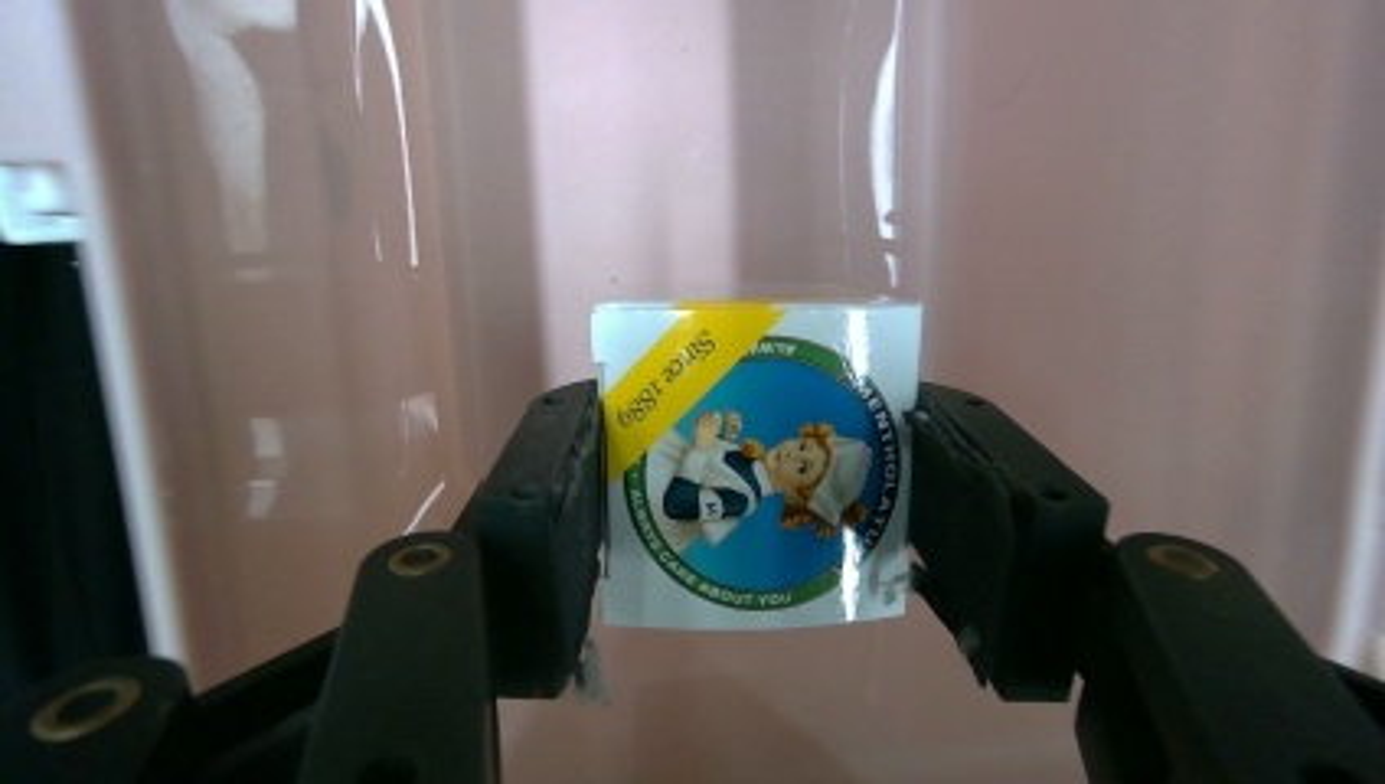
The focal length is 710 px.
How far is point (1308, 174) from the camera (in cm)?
22.0
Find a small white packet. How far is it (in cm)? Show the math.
Position in the image: (756, 390)
Endpoints: (756, 302), (756, 625)
Apparent size = 625 − 302 = 323 px
Actual size ≈ 4.4 cm
Distance from the camera = focal length × actual size ÷ apparent size = 710 × 4.4 ÷ 323 = 9.7 cm
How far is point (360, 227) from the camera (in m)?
0.199
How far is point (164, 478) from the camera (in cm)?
20.8
